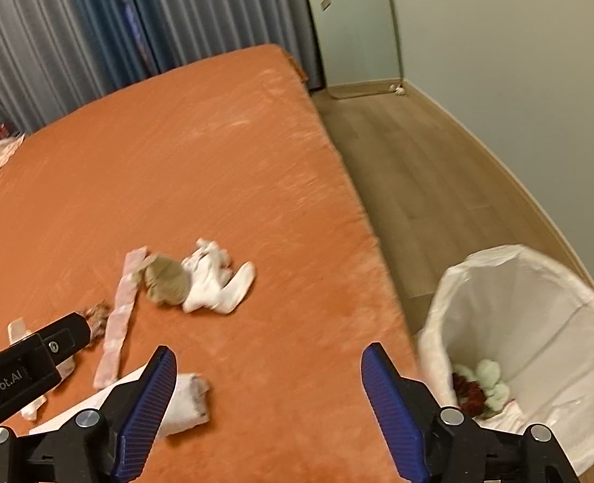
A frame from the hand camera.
1. camera to the point at (236, 155) longer than camera to the point at (147, 333)?
Yes
2. Where along the depth axis is the point at (396, 240), counting from the camera? Measure in millimeters. Roughly is fine.
Roughly 1057 mm
3. The point at (394, 467) is less than 100 mm from camera, true?
No
